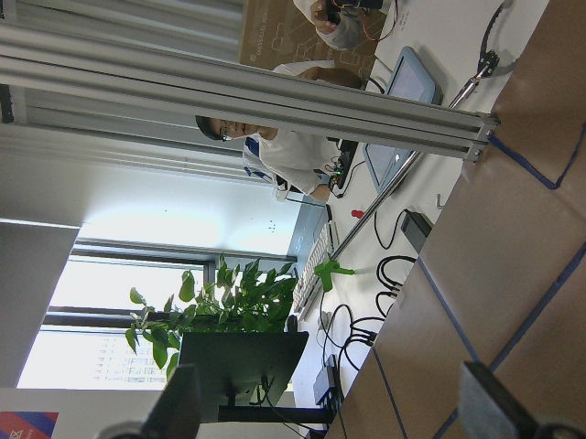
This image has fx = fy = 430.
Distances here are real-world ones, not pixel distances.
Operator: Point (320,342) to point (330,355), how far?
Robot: 10.5 cm
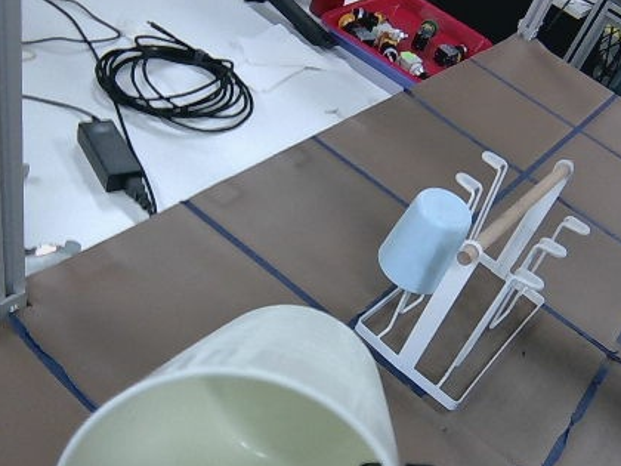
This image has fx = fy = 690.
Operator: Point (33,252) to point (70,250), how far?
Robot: 3.7 cm
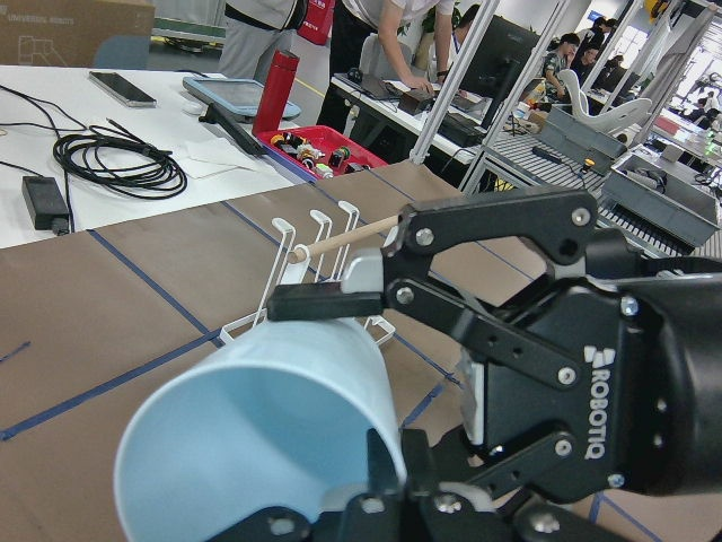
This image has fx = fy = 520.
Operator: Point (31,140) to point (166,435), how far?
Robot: 100.4 cm
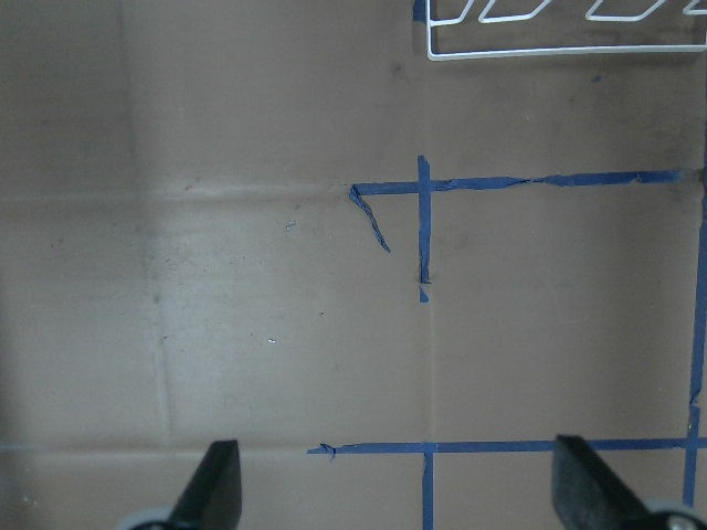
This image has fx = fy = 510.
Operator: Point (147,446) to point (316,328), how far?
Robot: 20.4 cm
